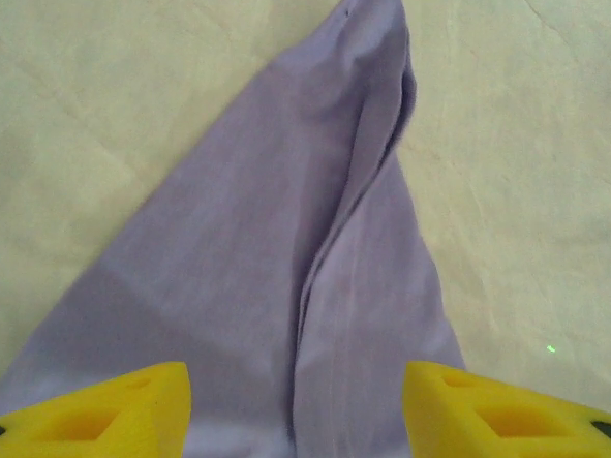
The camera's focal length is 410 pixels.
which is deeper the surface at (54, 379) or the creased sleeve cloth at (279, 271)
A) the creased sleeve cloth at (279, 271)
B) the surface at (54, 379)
A) the creased sleeve cloth at (279, 271)
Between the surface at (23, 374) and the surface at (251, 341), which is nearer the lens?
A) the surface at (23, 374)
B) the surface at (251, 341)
A) the surface at (23, 374)
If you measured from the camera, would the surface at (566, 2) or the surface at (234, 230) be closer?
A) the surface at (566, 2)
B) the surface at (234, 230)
B) the surface at (234, 230)
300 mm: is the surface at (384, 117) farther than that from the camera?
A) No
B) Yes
A) No
